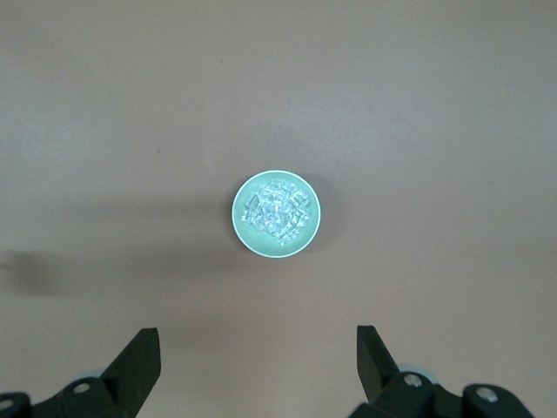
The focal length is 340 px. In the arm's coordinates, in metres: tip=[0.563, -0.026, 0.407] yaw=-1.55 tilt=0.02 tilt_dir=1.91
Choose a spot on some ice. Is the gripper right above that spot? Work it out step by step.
Ice: pixel (276, 212)
Spot straight below the gripper: (274, 219)
Error right in the image: about 0.003 m
Error up in the image: about 0.011 m
Image right, in the arm's axes = (cos(yaw), sin(yaw)) = (cos(-1.55), sin(-1.55)) = (0.021, -1.000)
Image up, in the arm's axes = (-sin(yaw), cos(yaw)) = (1.000, 0.021)
Move = error right * image right + error up * image up = 0.003 * (0.021, -1.000) + 0.011 * (1.000, 0.021) = (0.011, -0.003) m
Target = tip + move = (0.563, -0.026) + (0.011, -0.003) = (0.574, -0.029) m
Length of the move = sqrt(0.011^2 + (-0.003)^2) = 0.011 m
Lined up (within 0.02 m)? 0.011 < 0.02, so yes
